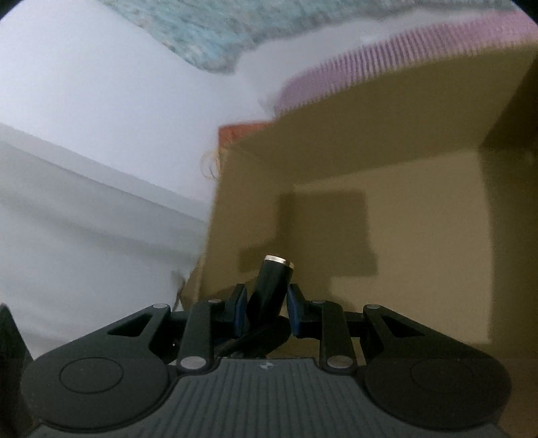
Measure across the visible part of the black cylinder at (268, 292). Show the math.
Actual size ≈ 3.9 cm
Opposite edges: (256, 328), (281, 257)
Apparent size = √((281 - 256)² + (328 - 257)²) = 75 px
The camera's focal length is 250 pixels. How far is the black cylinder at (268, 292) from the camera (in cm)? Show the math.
Distance = focal length · actual size / apparent size = 250 · 3.9 / 75 = 13.0 cm
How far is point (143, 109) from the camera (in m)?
0.663
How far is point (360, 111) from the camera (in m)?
0.171
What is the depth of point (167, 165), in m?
0.731
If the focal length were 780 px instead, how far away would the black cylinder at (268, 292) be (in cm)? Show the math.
Distance = focal length · actual size / apparent size = 780 · 3.9 / 75 = 40.6 cm
